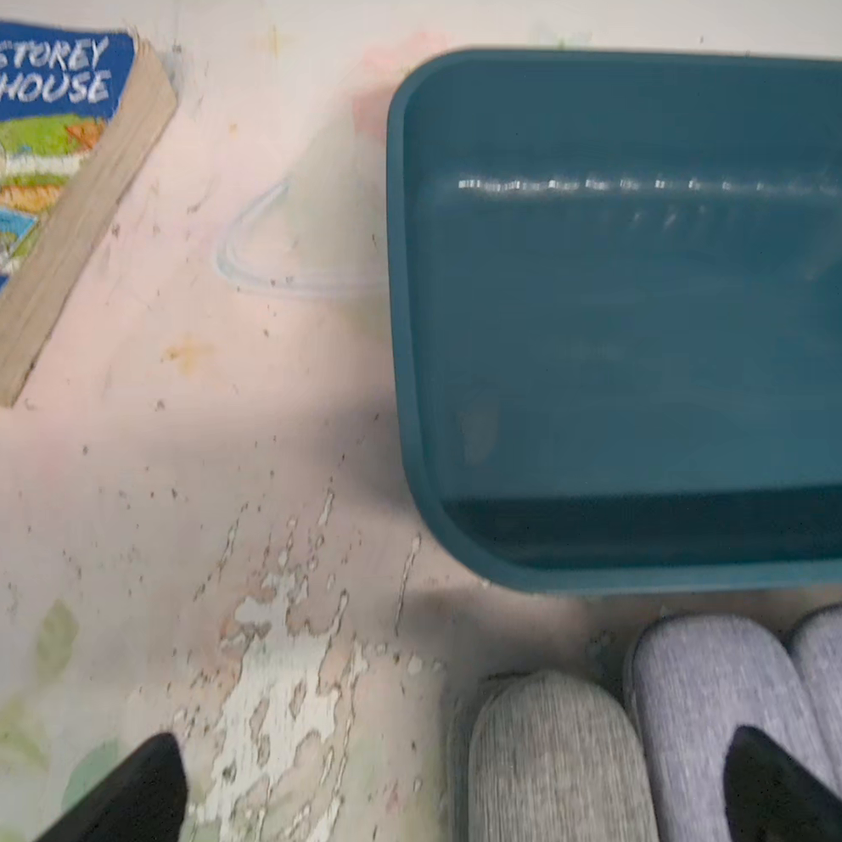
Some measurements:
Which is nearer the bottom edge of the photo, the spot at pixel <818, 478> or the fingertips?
the fingertips
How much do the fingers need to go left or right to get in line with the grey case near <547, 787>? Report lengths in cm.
2.8cm to the right
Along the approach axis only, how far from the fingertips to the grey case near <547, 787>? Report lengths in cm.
4.4cm
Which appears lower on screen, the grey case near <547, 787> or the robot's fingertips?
the grey case near <547, 787>
